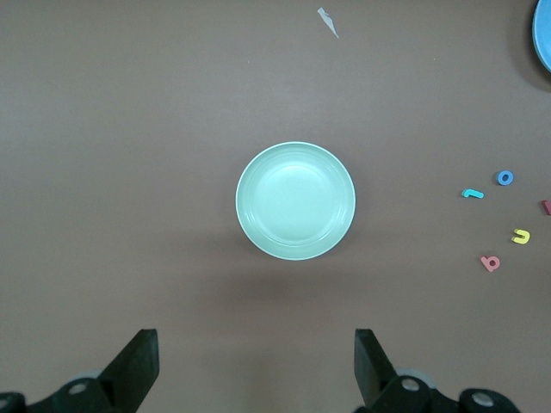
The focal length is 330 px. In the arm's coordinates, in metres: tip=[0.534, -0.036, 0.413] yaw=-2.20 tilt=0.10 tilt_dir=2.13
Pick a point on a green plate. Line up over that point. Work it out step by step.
Green plate: at (295, 197)
Spot straight below the gripper: (280, 203)
Offset right in the image ≈ 0.026 m
Offset up in the image ≈ 0.010 m
Image right, in the arm's axes = (cos(yaw), sin(yaw)) = (cos(-2.20), sin(-2.20)) = (-0.589, -0.808)
Image up, in the arm's axes = (-sin(yaw), cos(yaw)) = (0.808, -0.589)
Move = offset right × image right + offset up × image up = 0.026 × (-0.589, -0.808) + 0.010 × (0.808, -0.589) = (-0.007, -0.027) m
Target = tip + move = (0.534, -0.036) + (-0.007, -0.027) = (0.527, -0.063) m
Length of the move = √((-0.007)² + (-0.027)²) = 0.028 m
Lined up already (within 0.02 m)? 0.028 ≥ 0.02, so no
